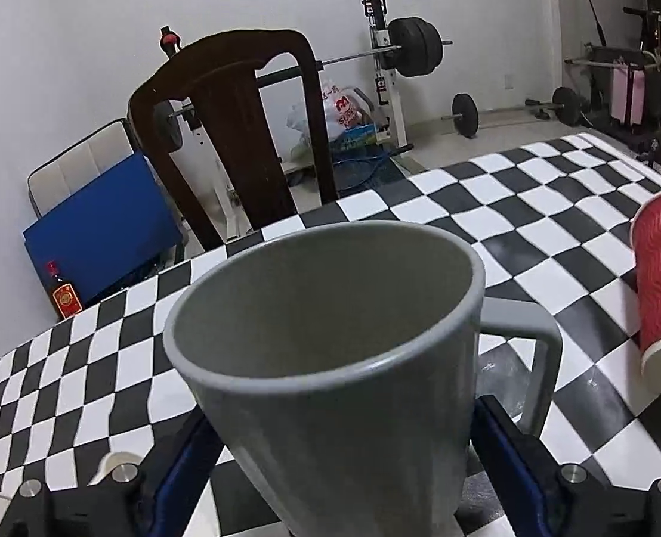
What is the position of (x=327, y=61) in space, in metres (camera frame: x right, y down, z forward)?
(-0.024, -1.005, 1.571)

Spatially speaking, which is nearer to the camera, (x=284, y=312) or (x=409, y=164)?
(x=284, y=312)

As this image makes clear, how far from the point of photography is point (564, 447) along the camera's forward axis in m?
0.138

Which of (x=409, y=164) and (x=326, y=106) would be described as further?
(x=409, y=164)

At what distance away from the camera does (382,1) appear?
139.6cm

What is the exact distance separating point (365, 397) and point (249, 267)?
0.228 feet

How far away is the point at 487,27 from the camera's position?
1795mm

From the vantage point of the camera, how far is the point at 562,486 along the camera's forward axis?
0.058m

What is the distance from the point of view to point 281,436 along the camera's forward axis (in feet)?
0.208

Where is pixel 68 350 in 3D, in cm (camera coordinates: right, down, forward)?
(-25.7, 7.4, 28.4)

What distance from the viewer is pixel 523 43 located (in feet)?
6.251

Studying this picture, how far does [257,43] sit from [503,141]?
1.797 m

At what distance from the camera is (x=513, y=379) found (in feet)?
0.576

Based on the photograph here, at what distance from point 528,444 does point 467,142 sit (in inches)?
89.12

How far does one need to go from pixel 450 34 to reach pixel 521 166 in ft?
6.648

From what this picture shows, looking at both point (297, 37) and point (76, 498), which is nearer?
point (76, 498)

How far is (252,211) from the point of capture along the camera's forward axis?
0.792 m

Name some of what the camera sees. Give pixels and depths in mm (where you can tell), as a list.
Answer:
- grey mug [340, 369]
- checkered tabletop [552, 275]: 221 mm
